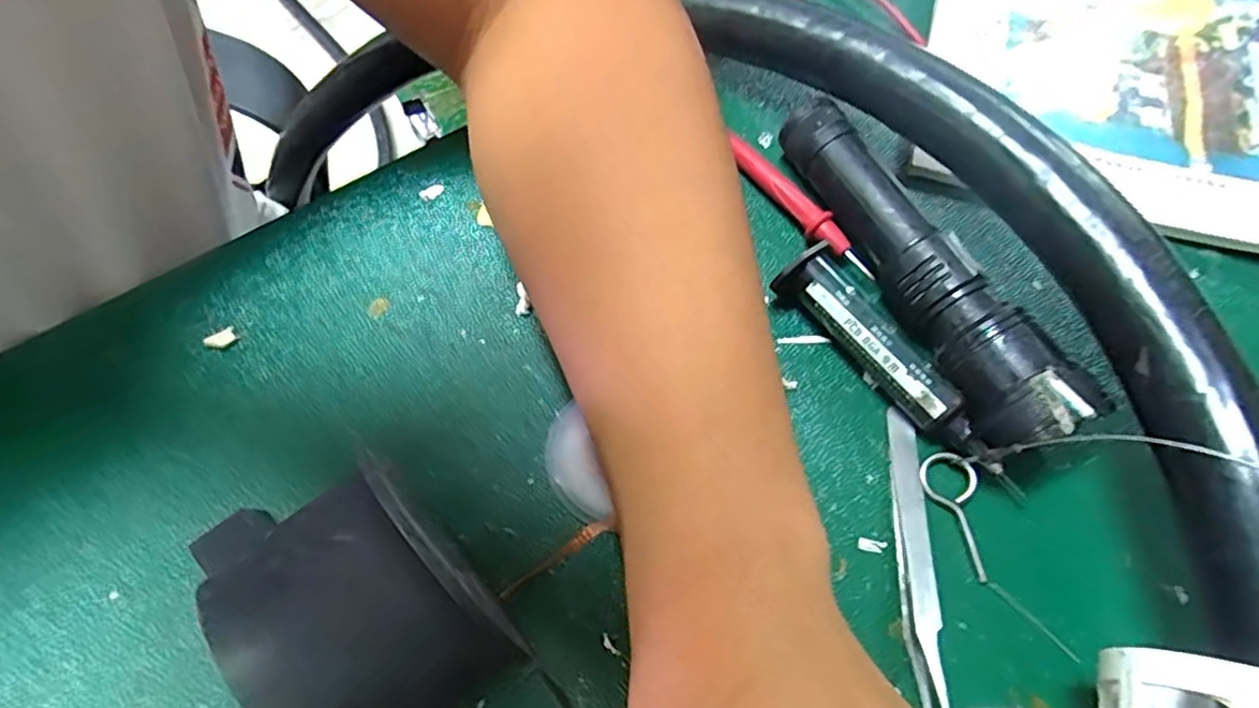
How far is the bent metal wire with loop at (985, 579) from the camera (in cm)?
22.3
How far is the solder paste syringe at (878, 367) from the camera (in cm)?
24.3
